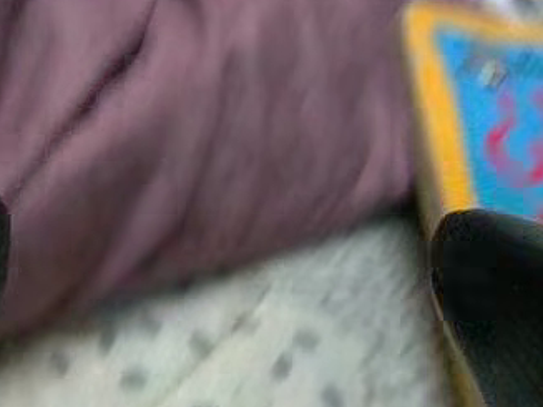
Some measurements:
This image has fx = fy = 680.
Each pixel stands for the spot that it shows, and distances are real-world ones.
1. From the point at <5, 379>, how far is the point at <102, 107>? Reply in plain English.
The segment joining the point at <5, 379> and the point at <102, 107> has a length of 8.2 centimetres.
2. In this image, is the point at <102, 107> over 30 centimetres away from the camera?
No
3. Is the point at <334, 274> more remote from the camera than the point at <108, 115>?
Yes
